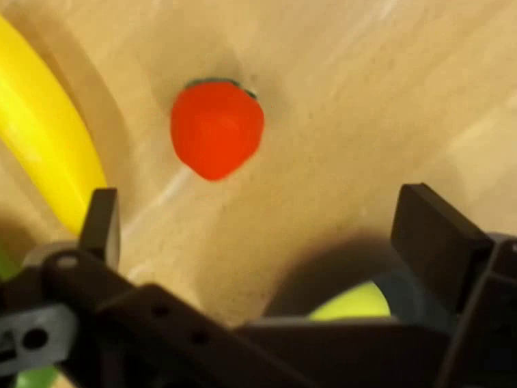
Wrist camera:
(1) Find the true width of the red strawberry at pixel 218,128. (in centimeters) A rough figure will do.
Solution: roughly 5 cm
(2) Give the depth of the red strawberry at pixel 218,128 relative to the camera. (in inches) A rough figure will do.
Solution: roughly 9 in
